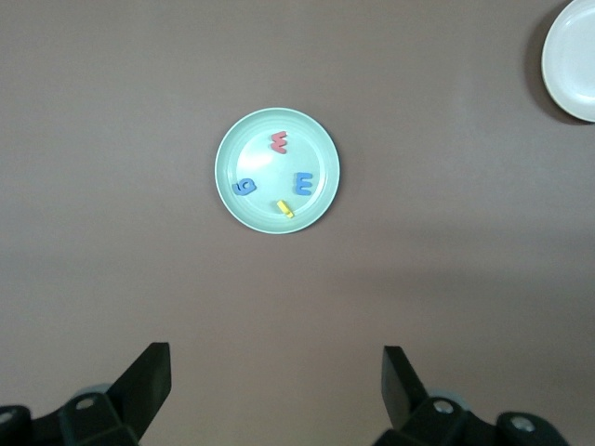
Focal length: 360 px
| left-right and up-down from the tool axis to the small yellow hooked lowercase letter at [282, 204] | left by 2.0cm, then up by 6.1cm |
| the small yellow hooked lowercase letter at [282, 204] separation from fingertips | 44.0cm |
